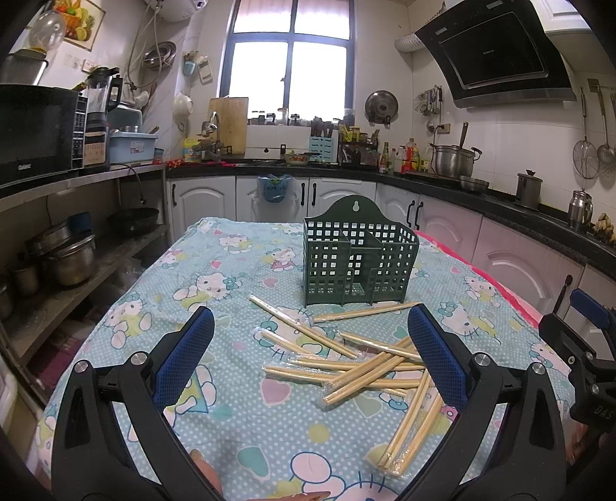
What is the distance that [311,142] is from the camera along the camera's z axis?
1.712 metres

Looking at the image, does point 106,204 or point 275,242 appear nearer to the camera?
point 275,242

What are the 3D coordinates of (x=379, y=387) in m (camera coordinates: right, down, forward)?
(0.074, 0.147, 0.207)

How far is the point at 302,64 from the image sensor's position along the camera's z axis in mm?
1593

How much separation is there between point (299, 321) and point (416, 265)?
0.336 m

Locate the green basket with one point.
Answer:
(360, 258)

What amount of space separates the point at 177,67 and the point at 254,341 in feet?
5.933

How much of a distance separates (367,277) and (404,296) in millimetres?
97

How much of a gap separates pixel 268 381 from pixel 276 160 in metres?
1.699

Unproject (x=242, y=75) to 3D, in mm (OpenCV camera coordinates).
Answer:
(-544, -1428, 1567)

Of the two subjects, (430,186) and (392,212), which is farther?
(392,212)

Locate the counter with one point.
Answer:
(346, 170)

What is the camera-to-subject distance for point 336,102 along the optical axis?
1731 millimetres

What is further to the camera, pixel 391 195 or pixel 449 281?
pixel 391 195

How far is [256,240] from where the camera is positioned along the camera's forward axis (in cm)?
60.7

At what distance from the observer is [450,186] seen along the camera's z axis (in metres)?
0.862

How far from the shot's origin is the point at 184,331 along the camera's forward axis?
8.4 centimetres

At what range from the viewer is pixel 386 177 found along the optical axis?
1.205 meters

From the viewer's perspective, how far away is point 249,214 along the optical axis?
130.5cm
